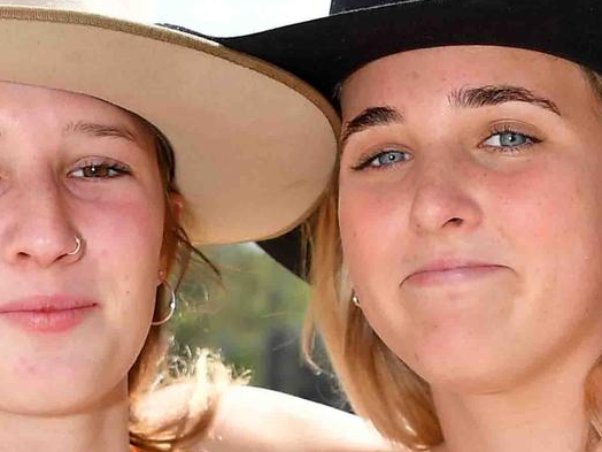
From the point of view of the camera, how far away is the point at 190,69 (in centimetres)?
235

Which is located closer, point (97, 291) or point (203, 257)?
point (97, 291)

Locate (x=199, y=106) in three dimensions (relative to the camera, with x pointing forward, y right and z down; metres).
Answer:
(2.46, -0.18, -0.22)

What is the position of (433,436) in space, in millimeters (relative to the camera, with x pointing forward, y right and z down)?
(3004, 299, 474)

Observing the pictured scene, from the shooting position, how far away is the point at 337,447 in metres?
3.06

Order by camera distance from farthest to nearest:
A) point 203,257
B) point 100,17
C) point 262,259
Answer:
point 262,259 → point 203,257 → point 100,17

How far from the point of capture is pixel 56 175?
7.31 ft

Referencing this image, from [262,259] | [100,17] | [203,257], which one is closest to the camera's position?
[100,17]

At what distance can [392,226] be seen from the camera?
7.86 feet

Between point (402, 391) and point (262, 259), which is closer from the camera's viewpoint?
point (402, 391)

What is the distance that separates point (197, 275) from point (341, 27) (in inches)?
35.2

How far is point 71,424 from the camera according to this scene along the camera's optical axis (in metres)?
2.36

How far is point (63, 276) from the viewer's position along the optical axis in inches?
85.6

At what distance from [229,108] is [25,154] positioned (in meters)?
0.43

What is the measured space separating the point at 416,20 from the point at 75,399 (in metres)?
0.84

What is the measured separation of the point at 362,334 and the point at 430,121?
81 cm

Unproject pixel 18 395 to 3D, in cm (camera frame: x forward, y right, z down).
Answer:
(218, -45, 27)

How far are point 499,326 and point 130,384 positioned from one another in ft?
2.81

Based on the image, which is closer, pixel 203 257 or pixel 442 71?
pixel 442 71

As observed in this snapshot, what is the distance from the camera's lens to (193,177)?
279 cm

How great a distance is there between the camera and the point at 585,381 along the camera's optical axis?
8.27ft

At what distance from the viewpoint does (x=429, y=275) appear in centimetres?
233

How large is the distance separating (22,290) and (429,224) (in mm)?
689
